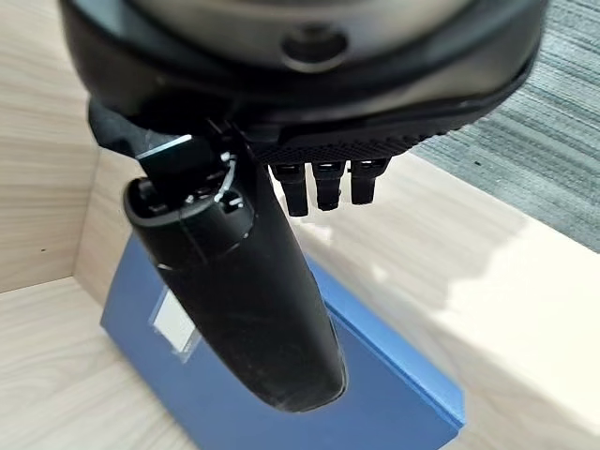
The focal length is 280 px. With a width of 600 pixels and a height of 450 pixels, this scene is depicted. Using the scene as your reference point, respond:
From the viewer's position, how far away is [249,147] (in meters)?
0.06

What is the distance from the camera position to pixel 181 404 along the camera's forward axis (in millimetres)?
297

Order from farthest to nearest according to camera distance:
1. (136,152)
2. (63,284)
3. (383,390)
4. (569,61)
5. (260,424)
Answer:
(569,61)
(63,284)
(260,424)
(383,390)
(136,152)

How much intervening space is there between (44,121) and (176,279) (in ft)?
1.15

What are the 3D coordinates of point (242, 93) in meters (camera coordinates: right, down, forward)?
(-0.010, -0.025, 0.050)

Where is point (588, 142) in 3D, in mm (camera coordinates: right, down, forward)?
(731, -229, 693)

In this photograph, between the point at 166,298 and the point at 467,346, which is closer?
the point at 467,346

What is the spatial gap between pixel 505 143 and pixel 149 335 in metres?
0.92

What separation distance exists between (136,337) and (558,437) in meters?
0.39

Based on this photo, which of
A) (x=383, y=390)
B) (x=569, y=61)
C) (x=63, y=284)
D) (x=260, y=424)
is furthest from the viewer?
(x=569, y=61)

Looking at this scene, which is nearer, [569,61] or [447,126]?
[447,126]

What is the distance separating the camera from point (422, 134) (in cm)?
6.6

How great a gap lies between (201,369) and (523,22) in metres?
0.31

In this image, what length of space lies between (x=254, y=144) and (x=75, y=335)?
418 mm

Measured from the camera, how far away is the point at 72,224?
37.9 centimetres

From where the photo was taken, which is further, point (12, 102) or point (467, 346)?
point (12, 102)

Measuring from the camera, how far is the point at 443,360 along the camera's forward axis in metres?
0.21

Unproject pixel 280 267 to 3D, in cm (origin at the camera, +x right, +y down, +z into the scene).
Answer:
(-0.4, 0.8, 6.9)

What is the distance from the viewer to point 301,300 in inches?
2.96

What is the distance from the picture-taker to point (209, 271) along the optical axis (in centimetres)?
6.1

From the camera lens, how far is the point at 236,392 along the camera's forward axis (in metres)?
0.25

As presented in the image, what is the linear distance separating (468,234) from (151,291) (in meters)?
0.30

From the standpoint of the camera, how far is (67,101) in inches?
11.65
